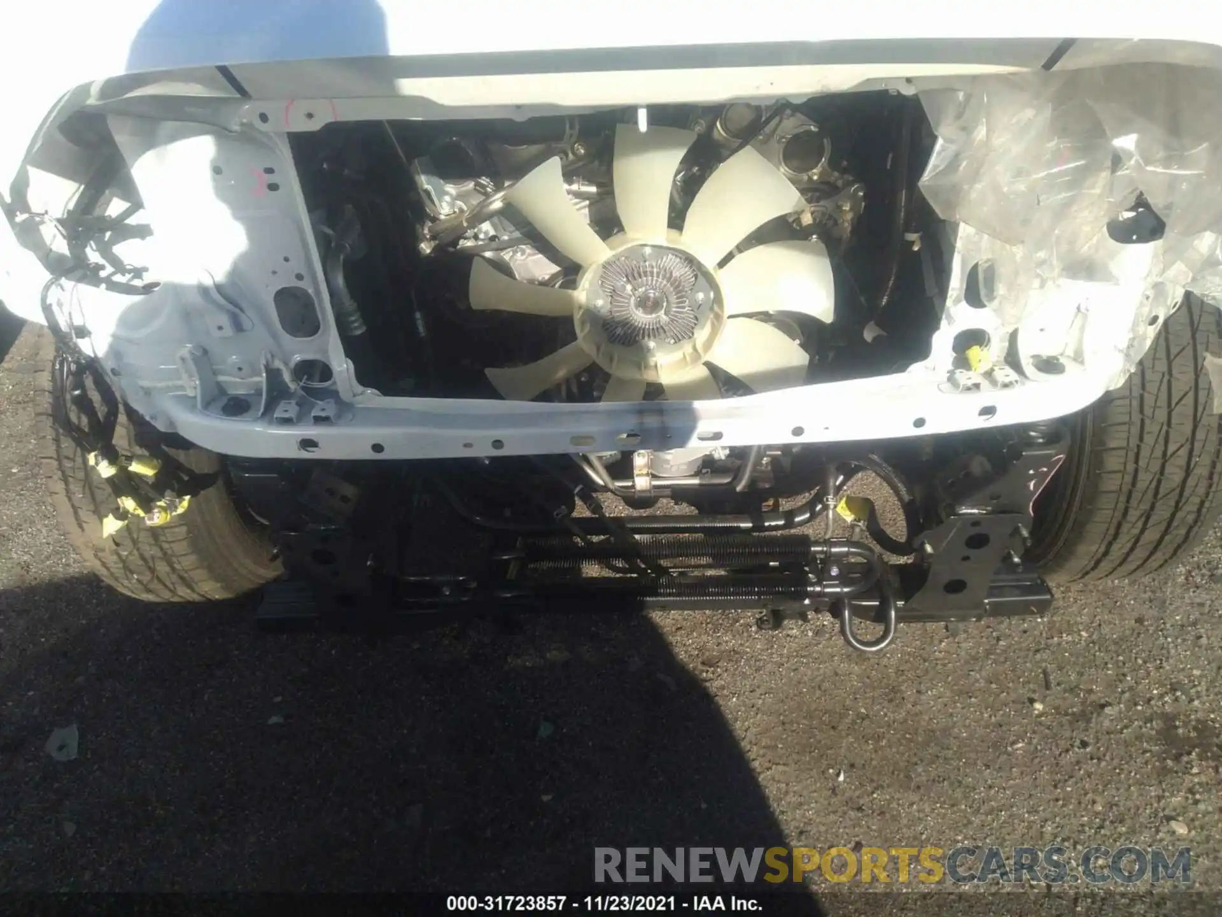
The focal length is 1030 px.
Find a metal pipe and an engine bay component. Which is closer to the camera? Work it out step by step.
Metal pipe: at (641, 522), depth ≈ 147.5 cm
Engine bay component: at (666, 279), depth ≈ 121.8 cm
Comparison: 121.8 < 147.5
Closer to the camera: engine bay component
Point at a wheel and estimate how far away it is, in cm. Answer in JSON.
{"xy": [138, 547], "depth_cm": 139.1}
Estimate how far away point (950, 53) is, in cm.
95.3
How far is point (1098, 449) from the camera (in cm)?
130.6
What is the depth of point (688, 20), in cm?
90.6
